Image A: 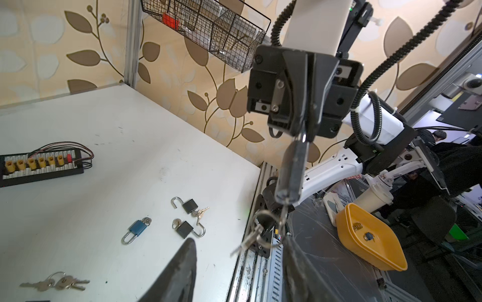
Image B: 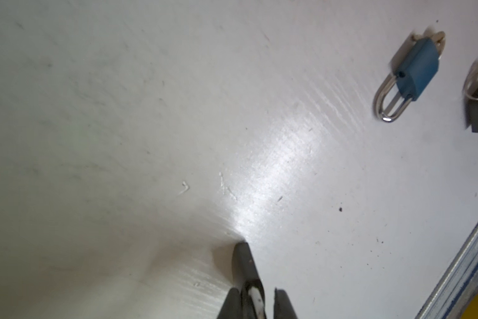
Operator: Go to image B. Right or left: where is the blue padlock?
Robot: right
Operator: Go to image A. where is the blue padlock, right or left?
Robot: left
